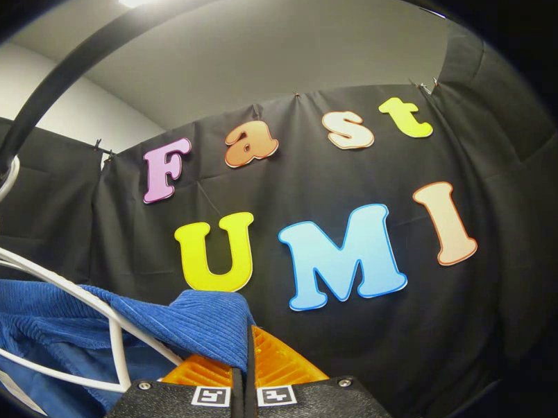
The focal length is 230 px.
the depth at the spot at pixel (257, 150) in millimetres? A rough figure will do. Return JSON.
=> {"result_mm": 828}
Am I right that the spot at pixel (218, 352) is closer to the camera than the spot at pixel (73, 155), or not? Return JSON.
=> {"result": true}
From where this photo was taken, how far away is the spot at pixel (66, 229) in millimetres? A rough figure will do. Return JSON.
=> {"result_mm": 696}
